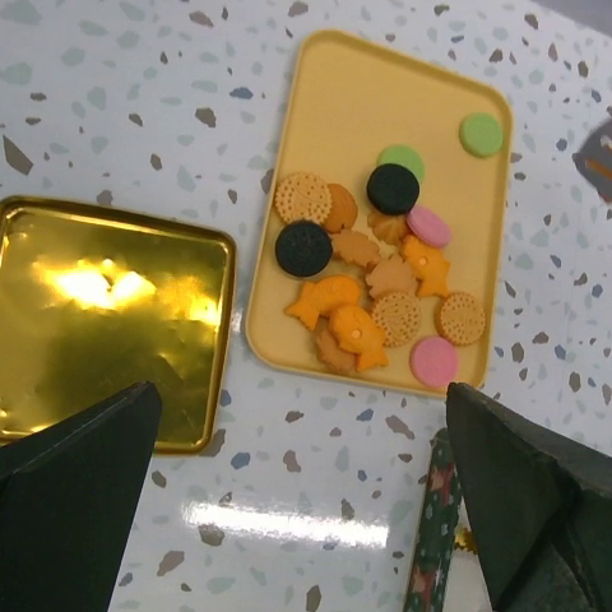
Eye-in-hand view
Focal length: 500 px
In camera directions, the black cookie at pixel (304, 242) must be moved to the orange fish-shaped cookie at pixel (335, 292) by 2.6 centimetres right, 3.9 centimetres down and 0.7 centimetres forward.
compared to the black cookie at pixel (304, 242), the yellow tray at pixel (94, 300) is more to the left in this shot.
